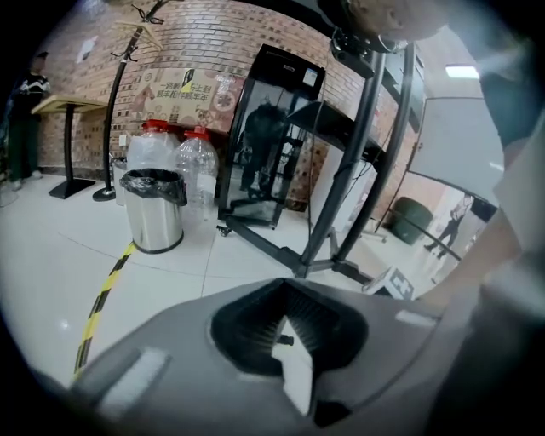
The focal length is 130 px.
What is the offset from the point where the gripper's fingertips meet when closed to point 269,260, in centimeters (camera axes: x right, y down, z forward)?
(-4.1, 14.2, 46.0)

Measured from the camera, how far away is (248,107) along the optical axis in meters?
0.469

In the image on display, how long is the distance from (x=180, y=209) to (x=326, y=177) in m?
1.037

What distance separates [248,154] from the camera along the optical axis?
0.573m

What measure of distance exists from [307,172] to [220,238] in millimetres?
916

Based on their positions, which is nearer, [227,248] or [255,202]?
[227,248]

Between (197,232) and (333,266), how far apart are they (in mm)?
654

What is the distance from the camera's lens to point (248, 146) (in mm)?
554

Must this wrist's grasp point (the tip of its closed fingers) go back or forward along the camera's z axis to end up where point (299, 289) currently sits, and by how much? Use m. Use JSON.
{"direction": "back", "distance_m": 0.024}

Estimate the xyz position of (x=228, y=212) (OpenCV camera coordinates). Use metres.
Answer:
(-0.267, -0.028, 0.687)

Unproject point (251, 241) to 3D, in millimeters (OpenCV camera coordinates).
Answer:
(-104, 99, 519)

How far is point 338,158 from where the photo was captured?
0.927 metres

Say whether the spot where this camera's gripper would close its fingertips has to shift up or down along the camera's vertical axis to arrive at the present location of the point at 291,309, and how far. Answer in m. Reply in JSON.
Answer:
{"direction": "down", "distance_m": 0.024}

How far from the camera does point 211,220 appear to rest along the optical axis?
27.40 inches

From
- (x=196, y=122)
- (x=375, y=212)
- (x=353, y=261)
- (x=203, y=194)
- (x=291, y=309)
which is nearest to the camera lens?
(x=291, y=309)

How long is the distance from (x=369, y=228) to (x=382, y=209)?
98.3 centimetres

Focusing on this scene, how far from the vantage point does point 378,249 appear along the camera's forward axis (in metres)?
1.030

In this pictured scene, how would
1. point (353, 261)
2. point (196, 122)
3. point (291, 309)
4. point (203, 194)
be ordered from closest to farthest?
1. point (291, 309)
2. point (196, 122)
3. point (203, 194)
4. point (353, 261)

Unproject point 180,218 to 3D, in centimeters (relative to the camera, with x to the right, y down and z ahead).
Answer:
(-39.7, 0.4, 46.1)

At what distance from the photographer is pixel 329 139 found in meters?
0.440

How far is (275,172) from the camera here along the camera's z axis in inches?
25.58

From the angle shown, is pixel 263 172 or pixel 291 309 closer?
pixel 291 309

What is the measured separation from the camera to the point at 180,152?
0.463 m

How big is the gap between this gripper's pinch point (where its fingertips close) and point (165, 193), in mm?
427

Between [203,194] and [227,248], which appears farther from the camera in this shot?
[203,194]

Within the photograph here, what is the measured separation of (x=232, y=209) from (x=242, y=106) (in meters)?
0.515

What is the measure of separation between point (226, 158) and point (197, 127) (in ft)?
0.661
